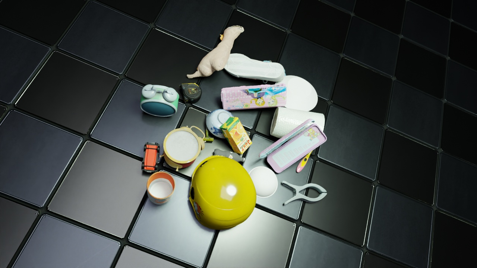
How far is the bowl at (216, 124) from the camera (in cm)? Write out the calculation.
Edge pixels: (222, 109), (213, 135)
Physical size ≈ 9.7 cm
Size in pixels = √((222 - 213)² + (135 - 109)²) = 28 px
Focal length ≈ 340 px
Distance from the camera = focal length · physical size / size in pixels = 340 · 9.7 / 28 = 117.8 cm
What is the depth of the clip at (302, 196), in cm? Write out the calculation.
Edge pixels: (281, 182), (326, 194)
Physical size ≈ 16.3 cm
Size in pixels = √((326 - 281)² + (194 - 182)²) = 47 px
Distance from the camera = focal length · physical size / size in pixels = 340 · 16.3 / 47 = 117.9 cm
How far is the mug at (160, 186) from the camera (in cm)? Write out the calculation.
Edge pixels: (160, 171), (160, 204)
Physical size ≈ 10.2 cm
Size in pixels = 204 - 171 = 33 px
Distance from the camera = focal length · physical size / size in pixels = 340 · 10.2 / 33 = 105.1 cm
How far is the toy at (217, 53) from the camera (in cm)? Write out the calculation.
Edge pixels: (242, 27), (200, 77)
Physical size ≈ 24.6 cm
Size in pixels = √((242 - 200)² + (77 - 27)²) = 65 px
Distance from the camera = focal length · physical size / size in pixels = 340 · 24.6 / 65 = 128.7 cm
